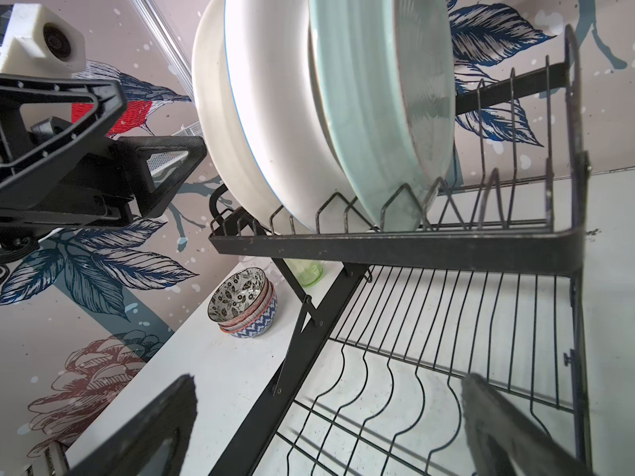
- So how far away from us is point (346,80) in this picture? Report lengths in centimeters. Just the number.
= 11.8
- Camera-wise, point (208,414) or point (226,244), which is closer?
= point (226,244)
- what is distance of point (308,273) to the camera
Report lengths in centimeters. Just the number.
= 54.2
